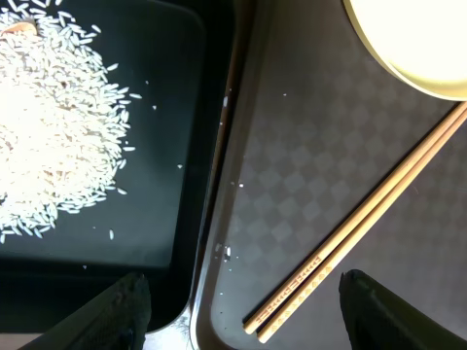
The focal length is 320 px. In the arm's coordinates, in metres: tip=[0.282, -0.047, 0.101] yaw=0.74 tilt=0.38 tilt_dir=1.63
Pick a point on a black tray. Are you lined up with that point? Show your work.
Black tray: at (10, 290)
Where the gripper would land: (202, 211)
Error right in the picture ≈ -0.106 m
Error up in the picture ≈ -0.043 m
Picture right, in the arm's axes = (cos(yaw), sin(yaw)) = (cos(0.74), sin(0.74)) = (0.738, 0.674)
Picture up, in the arm's axes = (-sin(yaw), cos(yaw)) = (-0.674, 0.738)
Move = error right × picture right + error up × picture up = -0.106 × (0.738, 0.674) + (-0.043) × (-0.674, 0.738) = (-0.049, -0.103) m
Goal = tip + move = (0.282, -0.047) + (-0.049, -0.103) = (0.233, -0.150) m
Distance to move = √((-0.049)² + (-0.103)²) = 0.114 m
Lined up (within 0.02 m)? 0.114 ≥ 0.02, so no
